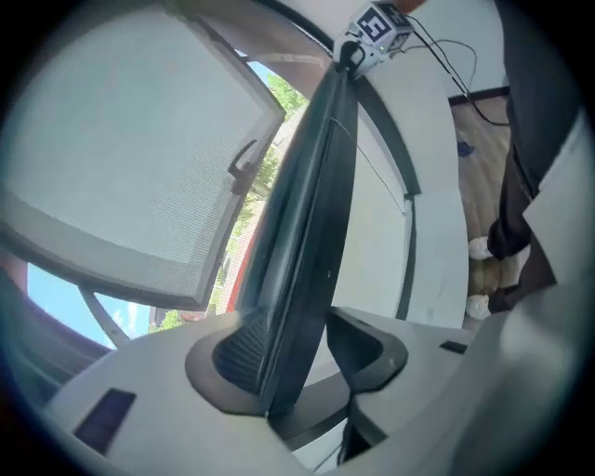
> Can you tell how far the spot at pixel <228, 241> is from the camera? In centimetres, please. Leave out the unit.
36.7
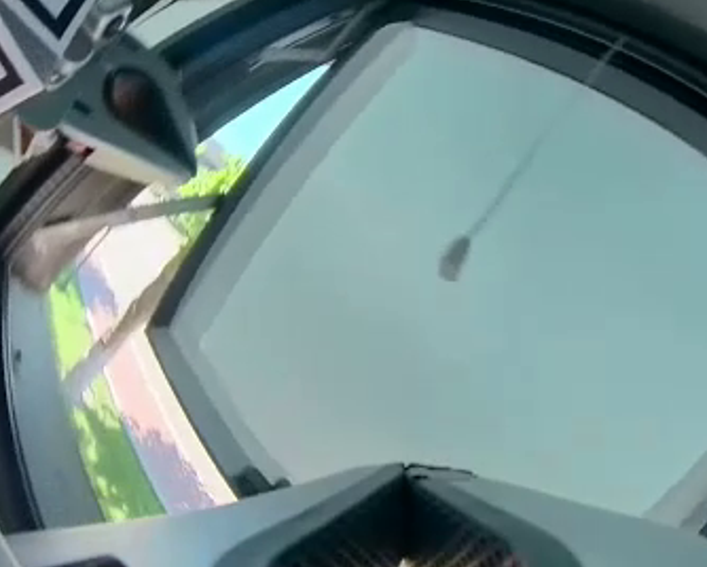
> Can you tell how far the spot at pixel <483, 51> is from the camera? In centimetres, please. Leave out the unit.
43.6
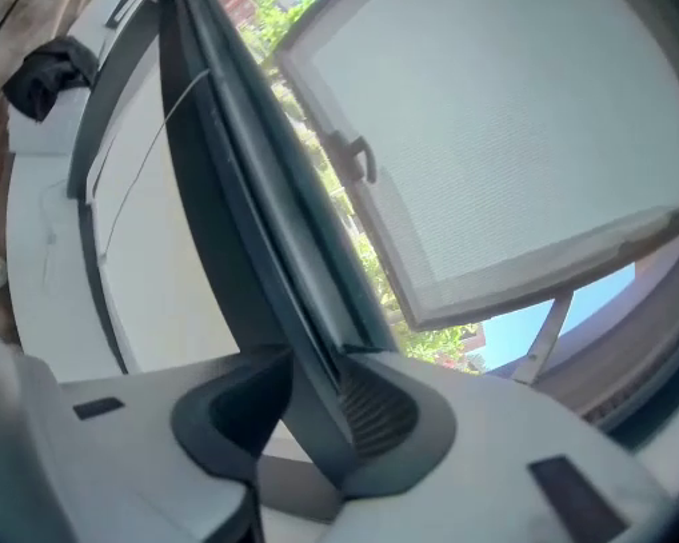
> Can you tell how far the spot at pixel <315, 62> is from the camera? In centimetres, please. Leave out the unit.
33.4
